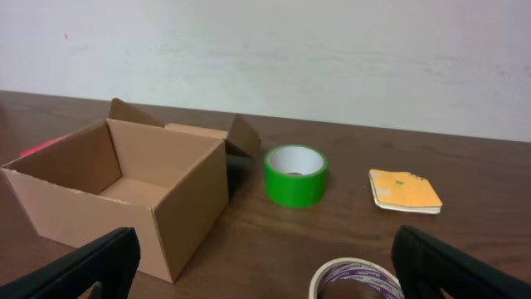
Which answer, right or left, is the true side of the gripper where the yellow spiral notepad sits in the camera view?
right

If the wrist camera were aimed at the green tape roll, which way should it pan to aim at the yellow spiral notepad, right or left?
right

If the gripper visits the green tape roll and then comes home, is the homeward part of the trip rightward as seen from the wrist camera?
no

